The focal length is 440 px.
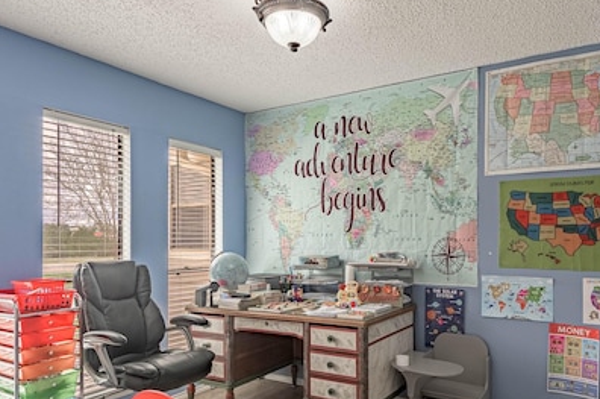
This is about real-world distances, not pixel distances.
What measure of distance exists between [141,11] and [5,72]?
92 centimetres

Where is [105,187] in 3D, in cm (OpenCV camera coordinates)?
(-138, -8, 327)

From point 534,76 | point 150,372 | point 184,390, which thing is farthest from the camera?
point 184,390

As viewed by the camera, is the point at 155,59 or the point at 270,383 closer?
the point at 155,59

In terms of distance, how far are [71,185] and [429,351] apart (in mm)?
2765

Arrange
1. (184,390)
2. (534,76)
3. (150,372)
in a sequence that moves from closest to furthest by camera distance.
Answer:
(150,372) < (534,76) < (184,390)

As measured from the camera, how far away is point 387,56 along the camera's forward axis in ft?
10.0

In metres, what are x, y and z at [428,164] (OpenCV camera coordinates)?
(0.99, -0.26, 3.37)

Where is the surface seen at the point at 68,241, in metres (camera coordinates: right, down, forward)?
(-1.52, 0.29, 3.02)

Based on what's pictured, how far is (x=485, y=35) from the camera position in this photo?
8.87 feet

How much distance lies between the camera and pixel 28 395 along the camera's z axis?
7.87 ft

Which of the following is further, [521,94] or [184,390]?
[184,390]

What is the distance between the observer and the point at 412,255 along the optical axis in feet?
11.1

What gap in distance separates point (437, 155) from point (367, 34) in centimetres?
110

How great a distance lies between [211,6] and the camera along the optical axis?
2.46 meters

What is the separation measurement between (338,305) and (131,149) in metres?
1.92

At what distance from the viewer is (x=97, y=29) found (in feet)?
9.11

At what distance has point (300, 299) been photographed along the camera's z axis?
3.52 meters

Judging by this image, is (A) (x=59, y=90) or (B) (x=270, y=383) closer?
(A) (x=59, y=90)

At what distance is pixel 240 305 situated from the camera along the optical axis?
10.4ft

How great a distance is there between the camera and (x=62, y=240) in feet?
9.79

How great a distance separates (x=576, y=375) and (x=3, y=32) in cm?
406

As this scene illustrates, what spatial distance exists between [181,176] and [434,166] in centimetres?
209
